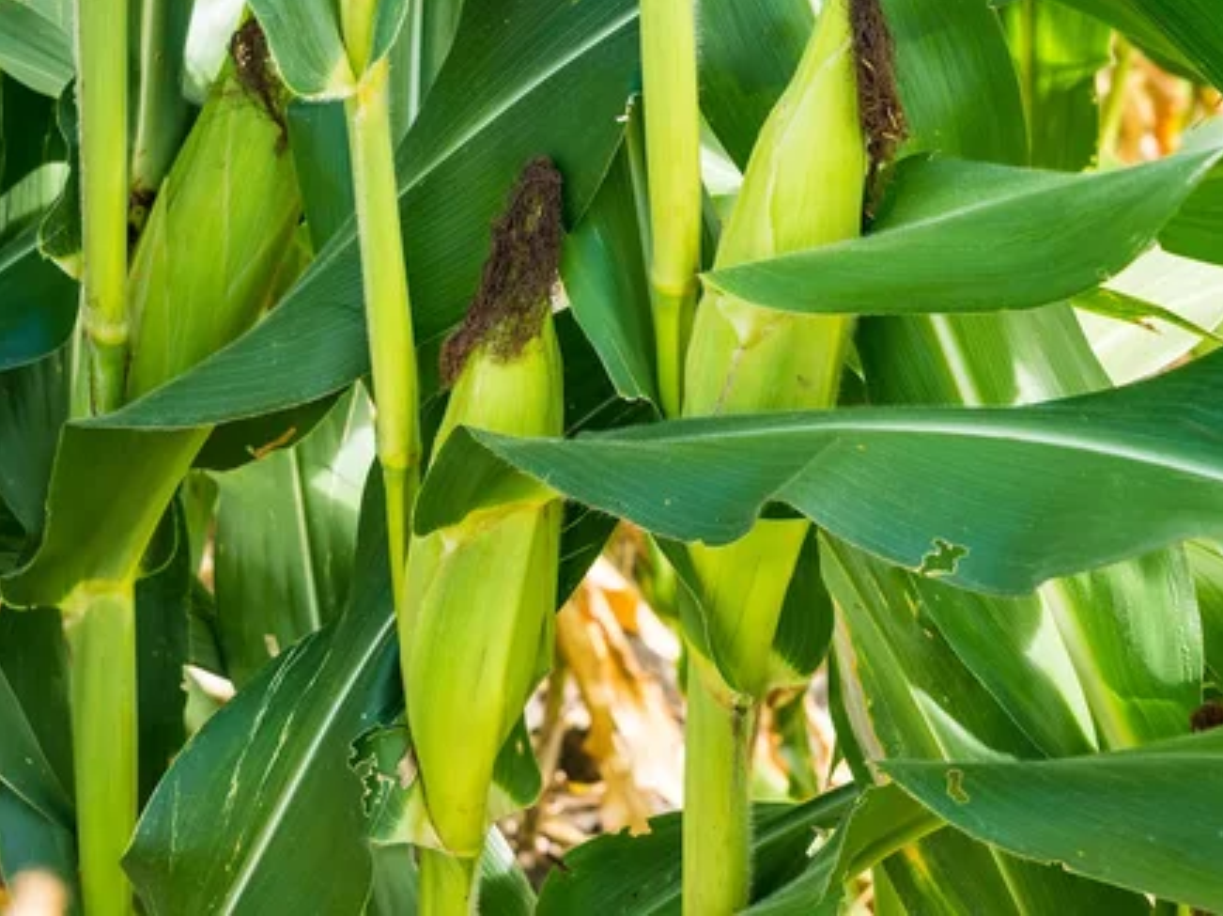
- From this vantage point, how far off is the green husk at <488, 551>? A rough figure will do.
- Roughly 1.2 meters
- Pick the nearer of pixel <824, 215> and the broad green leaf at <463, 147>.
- Pixel <824, 215>
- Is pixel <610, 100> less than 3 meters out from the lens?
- Yep
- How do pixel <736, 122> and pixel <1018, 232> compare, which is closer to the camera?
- Pixel <1018, 232>
